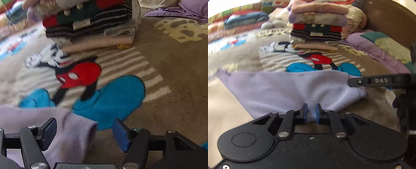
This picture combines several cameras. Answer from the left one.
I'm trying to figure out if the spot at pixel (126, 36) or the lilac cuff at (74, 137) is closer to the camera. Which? The lilac cuff at (74, 137)
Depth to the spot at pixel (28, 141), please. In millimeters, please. 72 millimeters
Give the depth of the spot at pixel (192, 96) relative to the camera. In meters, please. 0.162 meters
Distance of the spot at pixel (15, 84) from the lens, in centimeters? 33.3 centimeters
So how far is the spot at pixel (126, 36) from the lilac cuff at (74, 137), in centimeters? 22.1 centimeters
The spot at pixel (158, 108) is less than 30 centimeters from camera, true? Yes
